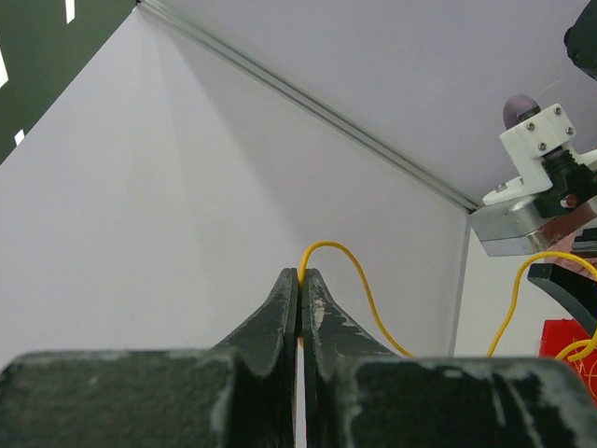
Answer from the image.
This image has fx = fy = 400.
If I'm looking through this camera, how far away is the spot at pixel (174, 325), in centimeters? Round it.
70 centimeters.
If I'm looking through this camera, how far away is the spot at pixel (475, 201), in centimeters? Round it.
107 centimeters.
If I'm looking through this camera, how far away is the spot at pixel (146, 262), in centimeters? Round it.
72 centimeters.
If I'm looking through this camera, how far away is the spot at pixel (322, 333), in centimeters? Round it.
9 centimeters.
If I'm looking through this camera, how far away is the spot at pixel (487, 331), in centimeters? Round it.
82 centimeters.
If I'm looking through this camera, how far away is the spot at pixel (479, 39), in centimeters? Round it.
72 centimeters.
